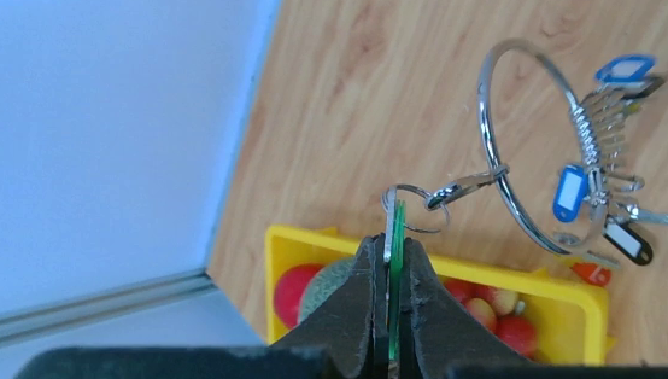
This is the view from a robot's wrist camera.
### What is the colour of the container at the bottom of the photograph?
The container is yellow.

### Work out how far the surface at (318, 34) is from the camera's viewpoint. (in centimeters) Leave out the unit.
59.2

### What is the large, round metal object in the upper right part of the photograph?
A large key ring

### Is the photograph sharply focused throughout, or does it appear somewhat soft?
Somewhat soft

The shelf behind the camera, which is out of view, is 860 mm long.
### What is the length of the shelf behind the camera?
860 mm

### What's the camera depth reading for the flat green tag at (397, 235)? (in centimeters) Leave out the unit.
12.4

